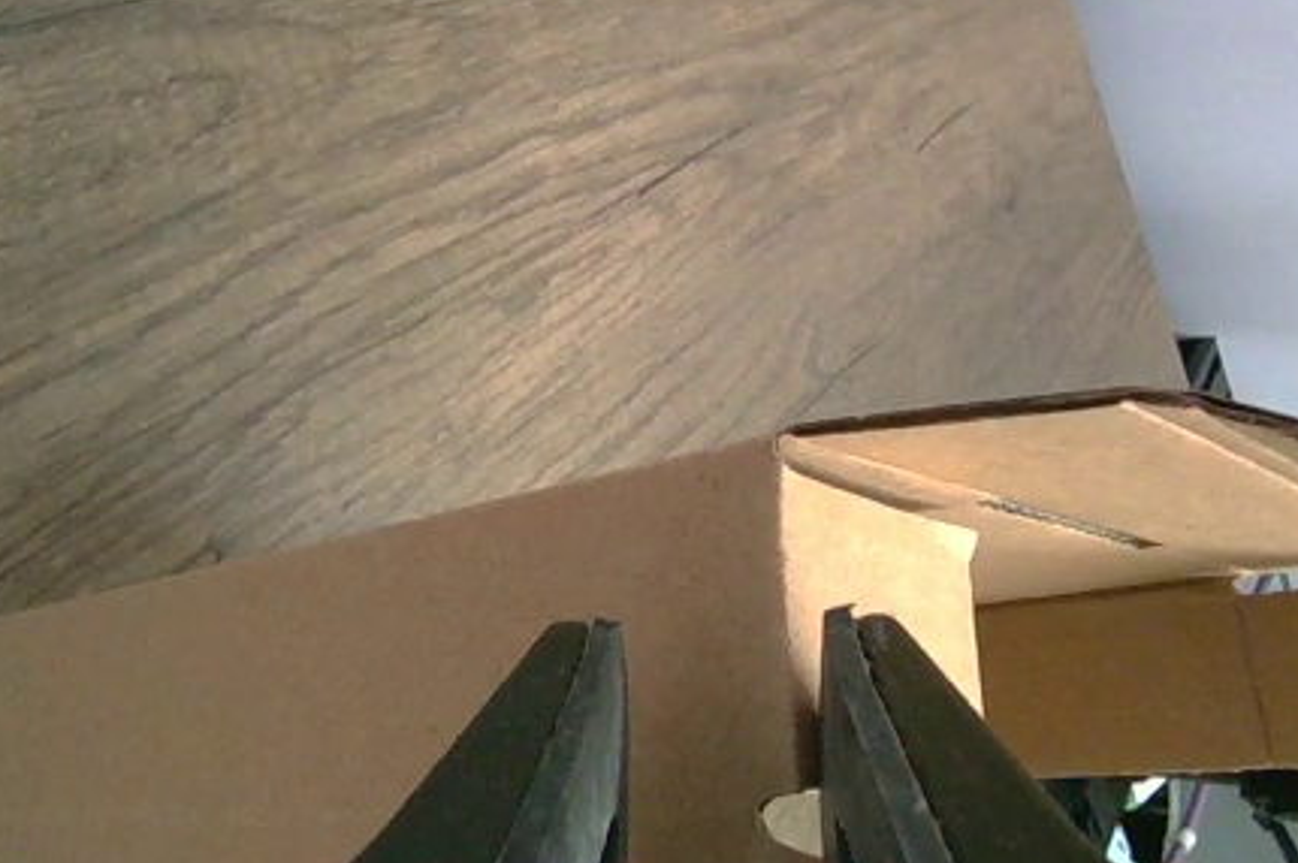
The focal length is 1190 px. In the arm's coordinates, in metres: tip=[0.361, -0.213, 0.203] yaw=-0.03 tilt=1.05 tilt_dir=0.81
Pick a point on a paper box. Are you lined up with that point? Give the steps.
Paper box: pixel (131, 773)
Spot straight below the gripper: (632, 682)
Error right in the image ≈ -0.001 m
Error up in the image ≈ -0.016 m
Image right, in the arm's axes = (cos(yaw), sin(yaw)) = (cos(-0.03), sin(-0.03)) = (1.000, -0.030)
Image up, in the arm's axes = (-sin(yaw), cos(yaw)) = (0.030, 1.000)
Move = error right × image right + error up × image up = -0.001 × (1.000, -0.030) + (-0.016) × (0.030, 1.000) = (-0.001, -0.016) m
New position = tip + move = (0.361, -0.213) + (-0.001, -0.016) = (0.360, -0.229) m
Length of the move = √((-0.001)² + (-0.016)²) = 0.016 m
Lined up (within 0.02 m)? 0.016 < 0.02, so yes
